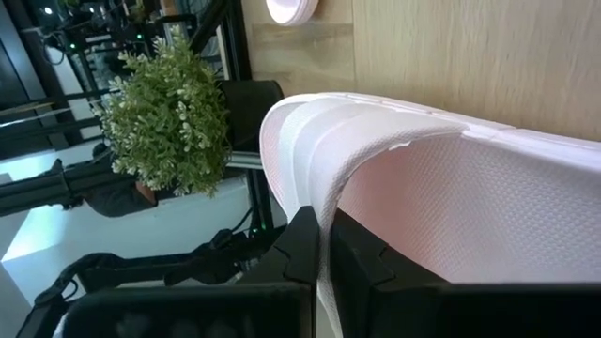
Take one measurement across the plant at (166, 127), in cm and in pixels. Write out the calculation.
True span ≈ 17.0 cm
Opposite edges: (143, 55), (187, 192)
Span in pixels = √((187 − 143)² + (192 − 55)²) = 144 px
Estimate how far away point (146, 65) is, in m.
0.347
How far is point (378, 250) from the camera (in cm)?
7.2
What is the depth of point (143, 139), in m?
0.318
